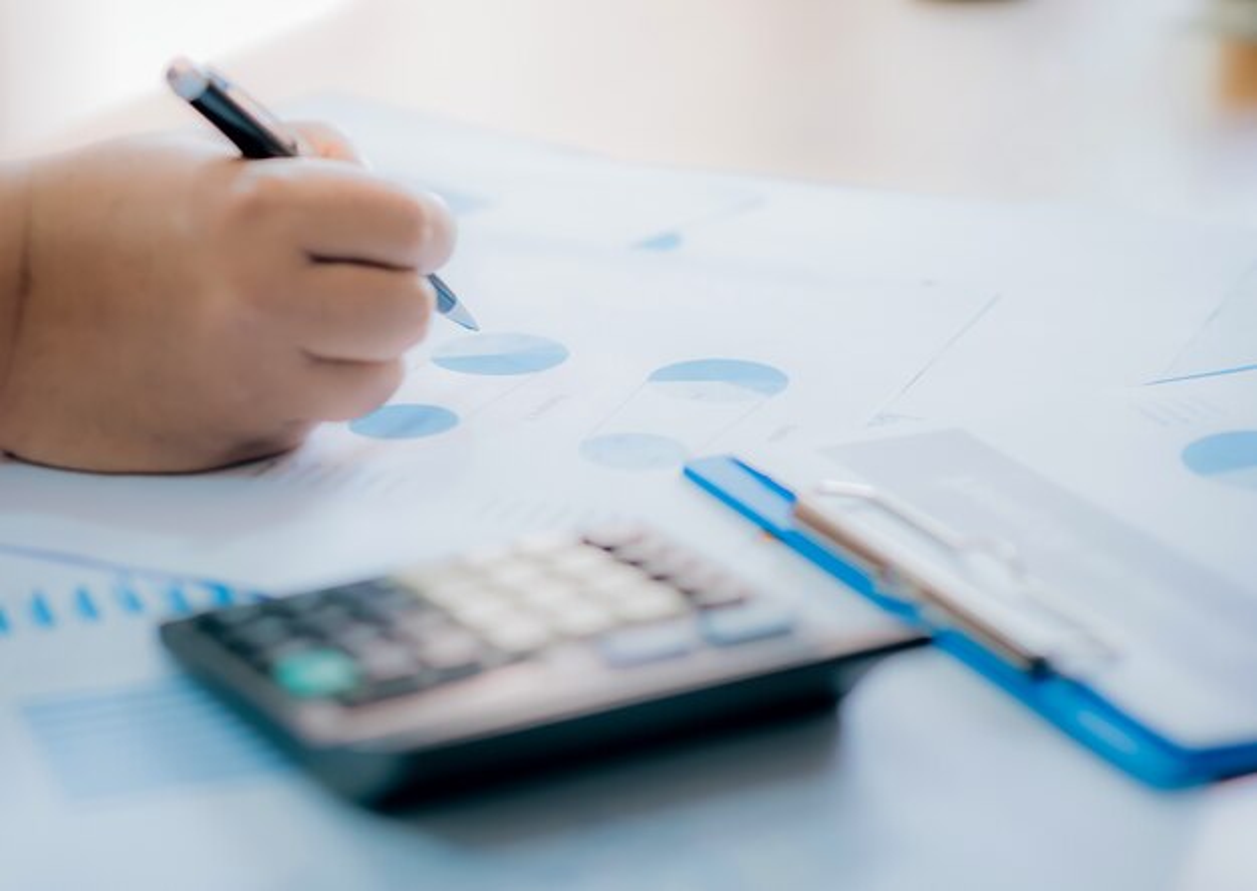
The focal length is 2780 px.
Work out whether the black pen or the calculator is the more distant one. The black pen.
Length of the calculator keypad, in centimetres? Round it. Approx. 14 centimetres.
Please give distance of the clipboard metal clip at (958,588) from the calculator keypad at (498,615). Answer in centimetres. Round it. Approx. 12 centimetres.
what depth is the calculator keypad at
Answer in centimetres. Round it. Approx. 68 centimetres.
